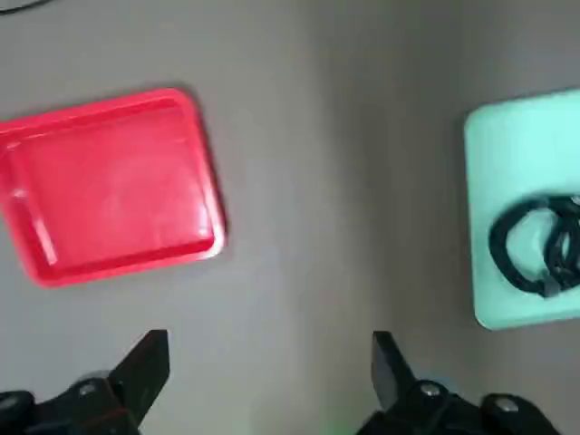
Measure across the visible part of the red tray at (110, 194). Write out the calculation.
True size ~ 26.5 cm
Edges: (90, 104), (125, 273)
Size in the image = sqrt((125 - 90)**2 + (273 - 104)**2) = 173 px
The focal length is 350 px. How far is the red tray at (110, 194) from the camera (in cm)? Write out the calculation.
Depth = focal length * true size / size in the image = 350 * 26.5 / 173 = 53.6 cm
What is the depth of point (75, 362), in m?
0.636
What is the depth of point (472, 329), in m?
0.624
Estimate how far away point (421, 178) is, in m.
0.564
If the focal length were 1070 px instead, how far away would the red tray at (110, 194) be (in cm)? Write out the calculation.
Depth = focal length * true size / size in the image = 1070 * 26.5 / 173 = 163.9 cm
